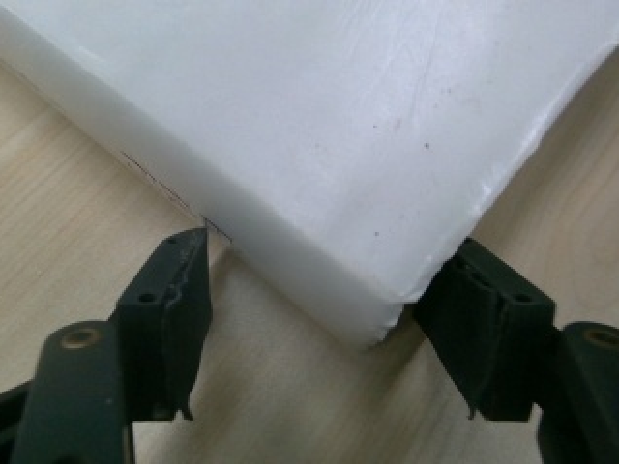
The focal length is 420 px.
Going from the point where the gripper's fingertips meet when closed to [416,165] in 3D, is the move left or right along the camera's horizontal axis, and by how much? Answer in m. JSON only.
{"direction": "right", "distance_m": 0.019}

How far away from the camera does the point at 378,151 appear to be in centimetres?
7.2

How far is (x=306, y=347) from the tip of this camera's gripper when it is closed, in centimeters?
2.3

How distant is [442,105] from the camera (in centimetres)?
8.6

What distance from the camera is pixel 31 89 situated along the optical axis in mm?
127

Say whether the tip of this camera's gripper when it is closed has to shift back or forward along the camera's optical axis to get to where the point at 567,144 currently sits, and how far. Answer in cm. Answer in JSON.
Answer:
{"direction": "forward", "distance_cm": 2.1}

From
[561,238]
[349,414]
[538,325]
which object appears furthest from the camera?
[561,238]

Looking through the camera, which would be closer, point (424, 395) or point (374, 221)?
point (374, 221)

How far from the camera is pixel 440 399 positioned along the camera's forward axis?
0.341ft

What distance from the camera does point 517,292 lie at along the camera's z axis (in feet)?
0.228

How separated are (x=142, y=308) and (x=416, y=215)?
0.046 m

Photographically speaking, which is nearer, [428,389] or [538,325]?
[538,325]

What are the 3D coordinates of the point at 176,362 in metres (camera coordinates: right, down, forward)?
(-0.022, 0.022, 0.068)

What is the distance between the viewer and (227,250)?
0.113 m

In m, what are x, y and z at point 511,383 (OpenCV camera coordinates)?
(0.032, 0.024, 0.070)

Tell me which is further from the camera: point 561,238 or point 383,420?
point 561,238

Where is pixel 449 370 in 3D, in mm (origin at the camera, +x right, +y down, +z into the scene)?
(27, 27, 83)

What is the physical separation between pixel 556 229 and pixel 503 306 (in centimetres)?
6.8

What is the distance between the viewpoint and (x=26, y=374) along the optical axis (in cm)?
9.8

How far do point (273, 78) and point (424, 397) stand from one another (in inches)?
3.19

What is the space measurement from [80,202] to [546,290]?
0.429ft

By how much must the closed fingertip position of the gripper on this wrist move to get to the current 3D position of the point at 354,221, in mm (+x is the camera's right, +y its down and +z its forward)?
(8, -9, -45)

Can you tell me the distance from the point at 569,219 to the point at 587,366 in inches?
3.12

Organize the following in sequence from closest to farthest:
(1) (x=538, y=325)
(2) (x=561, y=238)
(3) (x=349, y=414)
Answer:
(1) (x=538, y=325), (3) (x=349, y=414), (2) (x=561, y=238)

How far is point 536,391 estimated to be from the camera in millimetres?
70

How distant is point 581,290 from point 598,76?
0.250 ft

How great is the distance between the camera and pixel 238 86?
0.076 metres
